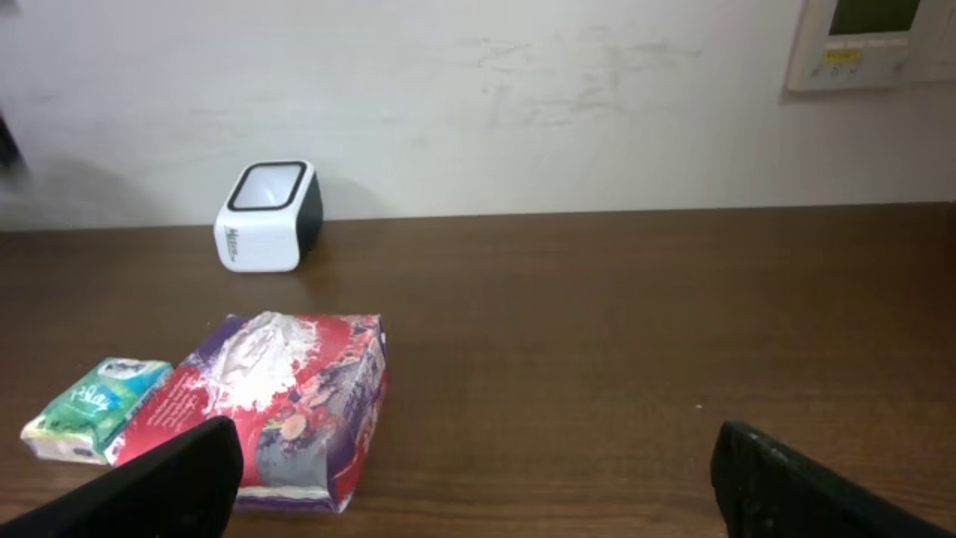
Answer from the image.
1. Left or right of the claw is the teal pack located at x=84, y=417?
left
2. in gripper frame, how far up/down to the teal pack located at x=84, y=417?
down by 5.6 inches
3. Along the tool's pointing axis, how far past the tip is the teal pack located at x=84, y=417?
6.5 inches
